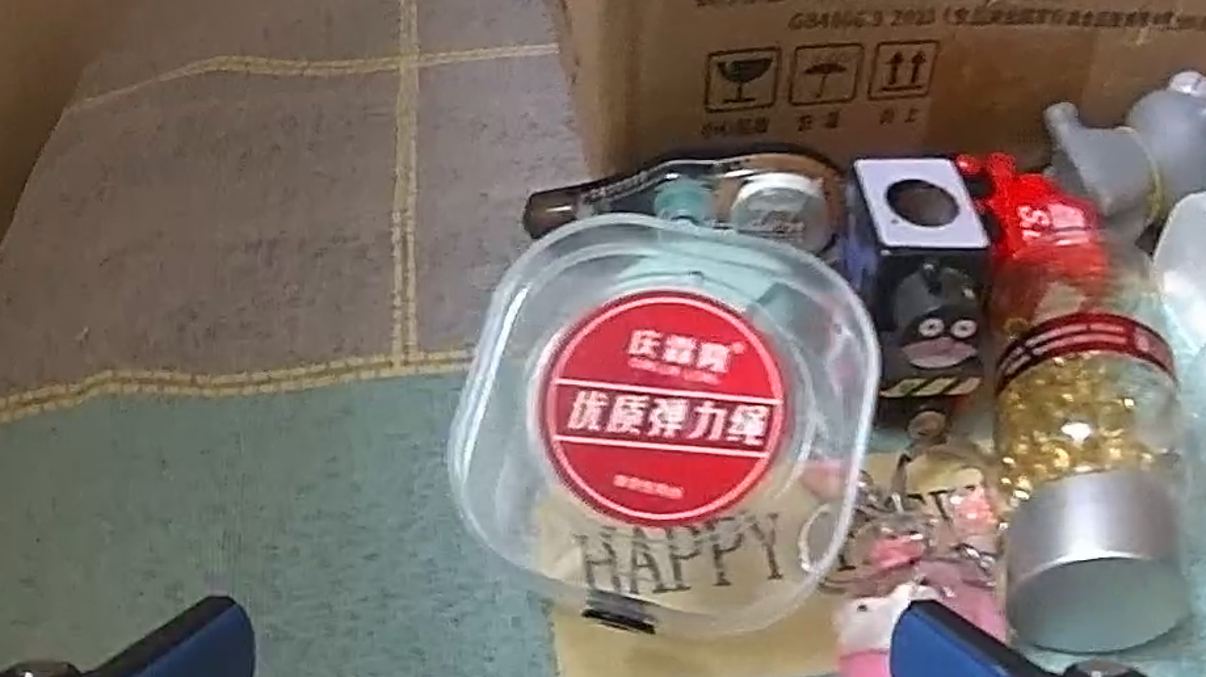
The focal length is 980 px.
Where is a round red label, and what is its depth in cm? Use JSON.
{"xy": [662, 415], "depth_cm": 16.8}
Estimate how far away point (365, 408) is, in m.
0.23
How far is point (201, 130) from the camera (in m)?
0.31
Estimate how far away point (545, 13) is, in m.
0.36
